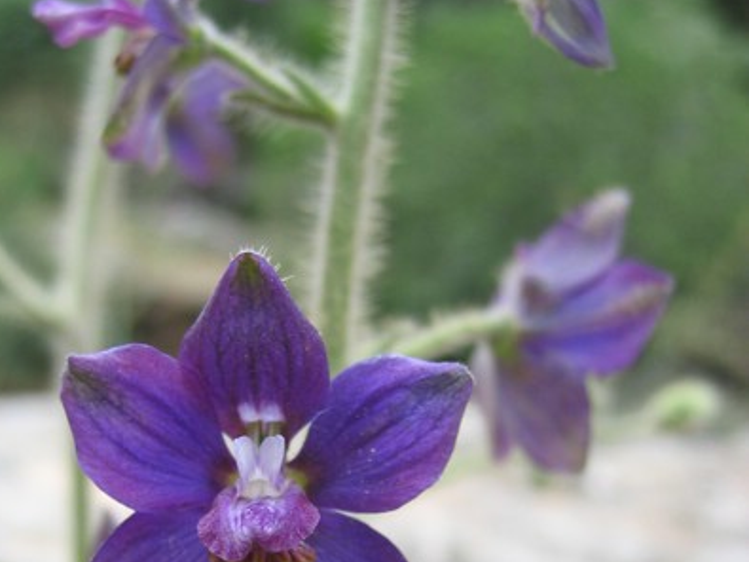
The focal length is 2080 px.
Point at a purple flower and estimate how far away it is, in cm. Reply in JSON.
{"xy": [260, 488], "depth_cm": 14.9}
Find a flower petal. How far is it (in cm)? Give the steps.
Location: (256, 352)
Opposite edges: (232, 261), (287, 437)
Size in pixels = sqrt((287 - 232)^2 + (437 - 261)^2) = 184 px
Real size ≈ 1.3 cm
Distance from the camera = focal length * real size / size in pixels = 2080 * 1.3 / 184 = 14.7 cm
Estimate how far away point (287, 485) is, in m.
0.150
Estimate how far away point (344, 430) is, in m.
0.149
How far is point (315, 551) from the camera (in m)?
0.151
